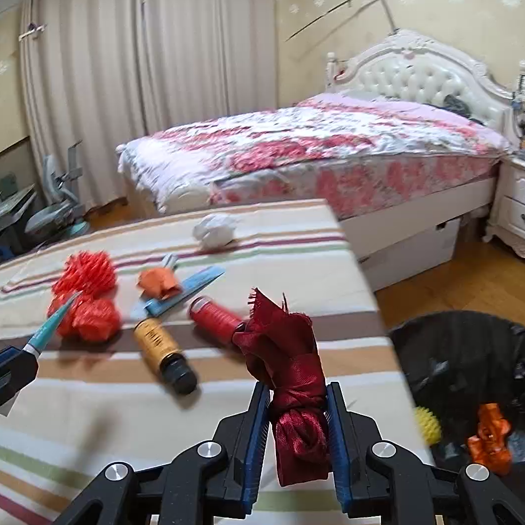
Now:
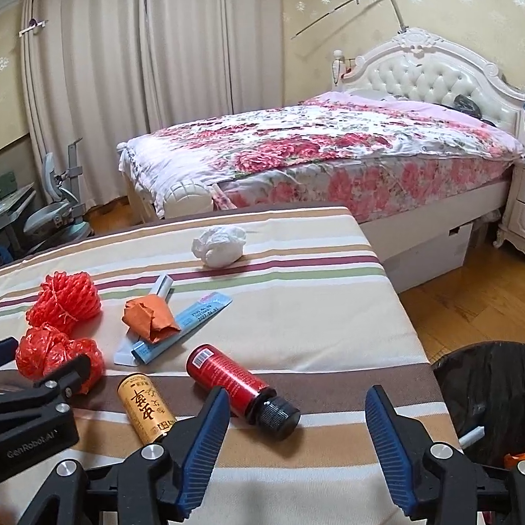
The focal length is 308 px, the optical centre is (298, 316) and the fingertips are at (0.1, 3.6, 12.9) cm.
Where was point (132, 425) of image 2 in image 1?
[145, 357]
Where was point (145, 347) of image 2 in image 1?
[156, 303]
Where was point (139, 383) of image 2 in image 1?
[152, 324]
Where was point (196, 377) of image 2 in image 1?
[196, 319]
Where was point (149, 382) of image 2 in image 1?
[159, 324]
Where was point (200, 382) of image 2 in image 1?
[199, 322]
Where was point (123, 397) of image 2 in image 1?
[137, 336]
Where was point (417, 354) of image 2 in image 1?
[369, 304]
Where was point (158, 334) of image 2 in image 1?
[166, 292]
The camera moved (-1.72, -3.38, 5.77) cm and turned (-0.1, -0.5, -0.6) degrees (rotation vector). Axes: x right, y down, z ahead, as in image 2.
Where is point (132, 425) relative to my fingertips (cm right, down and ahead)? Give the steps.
Match in image 1: (145, 357)
Lens distortion: too large to triangulate
Depth ≈ 15.6 cm
Right of the camera ≈ -9.9 cm
Down from the camera ≈ 6.5 cm
From the fingertips = (right, down, depth) - fingertips = (-9.9, 6.5, 15.6) - (0.1, 3.6, 12.9) = (-10.0, 2.9, 2.7) cm
If I closed now, would that point be between the fingertips? no
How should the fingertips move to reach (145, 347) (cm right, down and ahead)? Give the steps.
Match in image 1: (156, 303)
Lens distortion: too large to triangulate
Depth ≈ 18.7 cm
Right of the camera ≈ -10.2 cm
Down from the camera ≈ 2.1 cm
From the fingertips = (right, down, depth) - fingertips = (-10.2, 2.1, 18.7) - (0.1, 3.6, 12.9) = (-10.3, -1.5, 5.8) cm
If I closed now, would that point be between the fingertips? no
